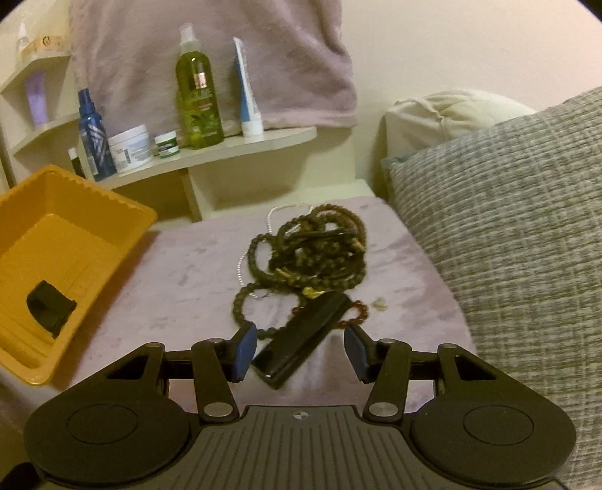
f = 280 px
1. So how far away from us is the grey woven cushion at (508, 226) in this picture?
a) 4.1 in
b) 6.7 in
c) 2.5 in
b)
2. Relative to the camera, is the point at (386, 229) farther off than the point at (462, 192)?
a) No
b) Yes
b)
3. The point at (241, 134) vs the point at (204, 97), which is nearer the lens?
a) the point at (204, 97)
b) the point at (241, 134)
a)
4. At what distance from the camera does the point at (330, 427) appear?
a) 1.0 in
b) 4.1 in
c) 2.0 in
c)
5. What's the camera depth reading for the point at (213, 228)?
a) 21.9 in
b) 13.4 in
b)
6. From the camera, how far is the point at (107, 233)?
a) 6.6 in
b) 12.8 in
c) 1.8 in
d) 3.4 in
b)
